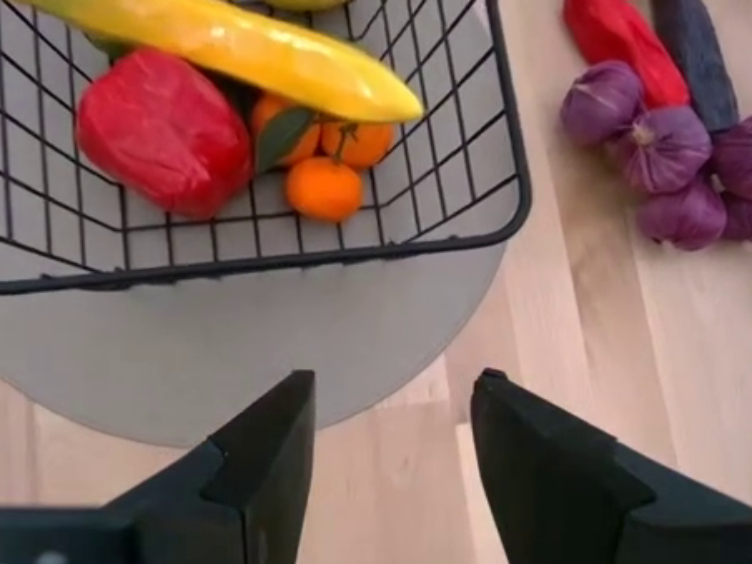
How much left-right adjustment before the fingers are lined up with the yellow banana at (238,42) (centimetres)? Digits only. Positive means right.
-6.2

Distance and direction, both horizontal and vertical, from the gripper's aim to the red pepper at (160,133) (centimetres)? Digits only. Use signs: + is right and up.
-9.8, 3.9

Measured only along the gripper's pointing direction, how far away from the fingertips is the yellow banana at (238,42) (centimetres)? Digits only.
18.7

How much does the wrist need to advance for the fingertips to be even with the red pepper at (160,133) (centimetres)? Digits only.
16.8

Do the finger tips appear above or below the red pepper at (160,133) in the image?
below

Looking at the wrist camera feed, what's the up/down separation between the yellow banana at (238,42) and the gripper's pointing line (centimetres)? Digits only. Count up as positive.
8.0

